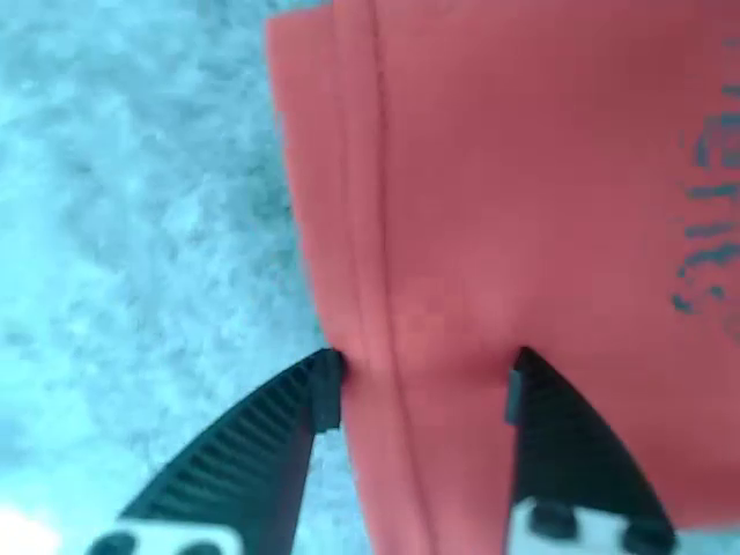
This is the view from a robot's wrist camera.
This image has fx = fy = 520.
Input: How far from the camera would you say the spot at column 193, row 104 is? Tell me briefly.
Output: It's about 9.5cm away.
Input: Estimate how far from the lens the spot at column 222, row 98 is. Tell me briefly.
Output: Estimated at 9.5cm.
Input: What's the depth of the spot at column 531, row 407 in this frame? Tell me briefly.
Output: That's 10.4cm.
